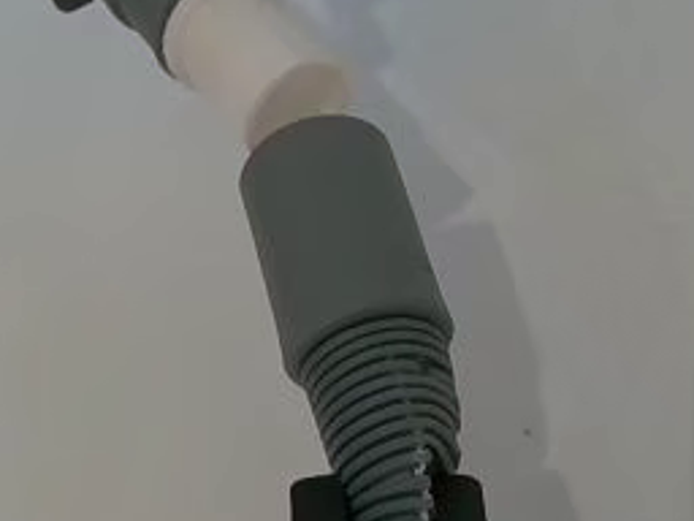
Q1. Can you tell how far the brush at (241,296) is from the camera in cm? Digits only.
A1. no brush in view

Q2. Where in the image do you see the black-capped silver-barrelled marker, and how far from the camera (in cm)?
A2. not visible

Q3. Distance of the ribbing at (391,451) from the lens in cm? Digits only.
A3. 16.5

